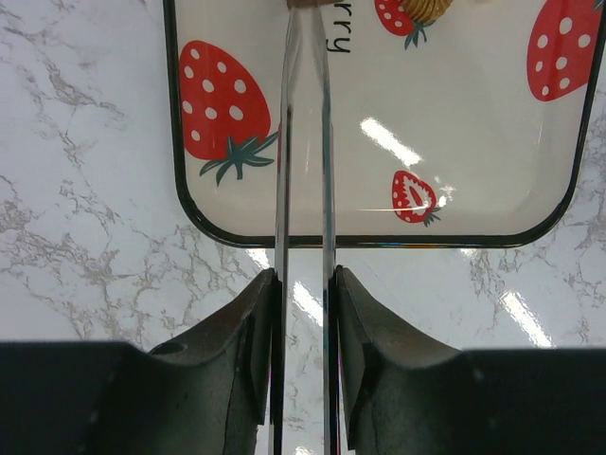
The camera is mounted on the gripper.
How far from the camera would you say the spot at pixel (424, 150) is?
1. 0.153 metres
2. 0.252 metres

2

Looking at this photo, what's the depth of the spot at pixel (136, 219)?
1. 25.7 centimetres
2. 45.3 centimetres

1

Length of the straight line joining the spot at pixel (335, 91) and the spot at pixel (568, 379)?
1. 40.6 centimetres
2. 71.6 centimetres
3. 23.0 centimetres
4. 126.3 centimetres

3

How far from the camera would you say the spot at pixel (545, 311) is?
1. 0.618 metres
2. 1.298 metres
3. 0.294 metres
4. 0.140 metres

3

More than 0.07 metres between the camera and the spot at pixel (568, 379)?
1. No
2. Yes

1

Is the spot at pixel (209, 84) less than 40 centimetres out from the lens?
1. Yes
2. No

1

